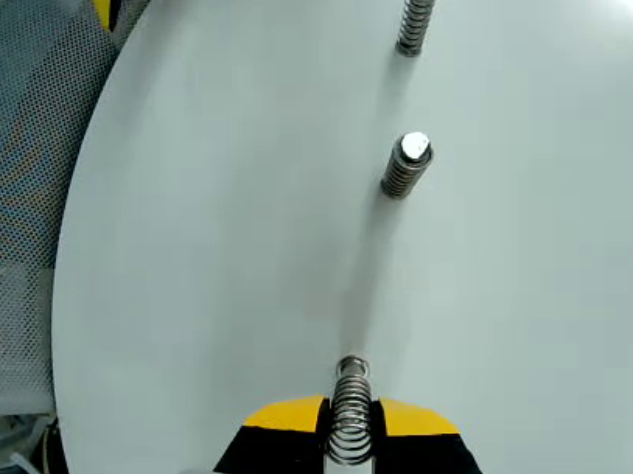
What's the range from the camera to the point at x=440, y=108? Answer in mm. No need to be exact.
175

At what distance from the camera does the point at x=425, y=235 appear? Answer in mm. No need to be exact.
169

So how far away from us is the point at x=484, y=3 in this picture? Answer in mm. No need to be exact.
180

